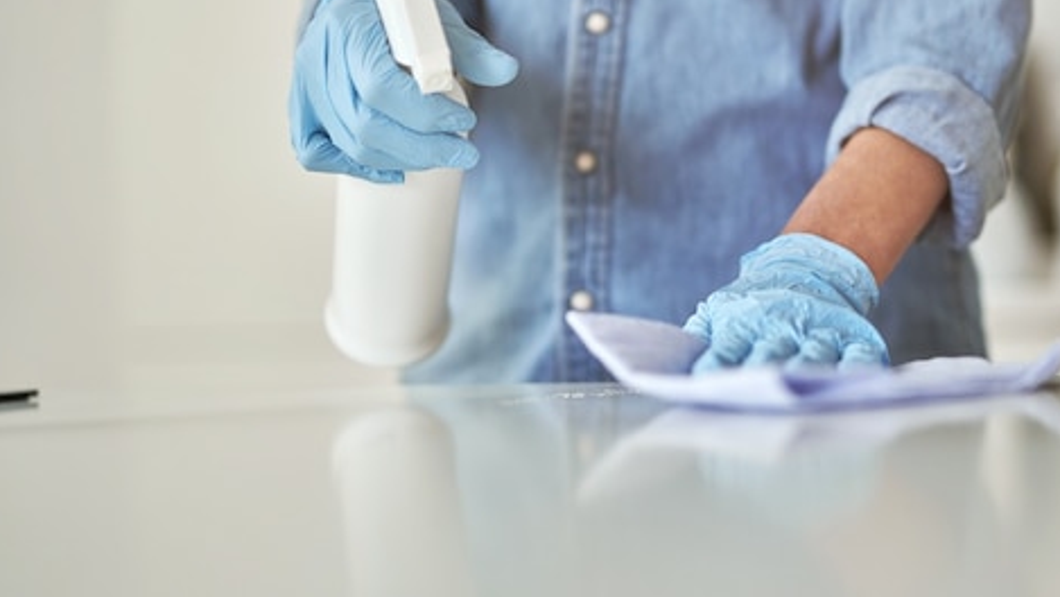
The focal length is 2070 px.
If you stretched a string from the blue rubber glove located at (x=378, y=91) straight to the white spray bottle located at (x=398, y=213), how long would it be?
approx 91 mm
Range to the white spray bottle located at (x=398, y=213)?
1207 mm, roughly.
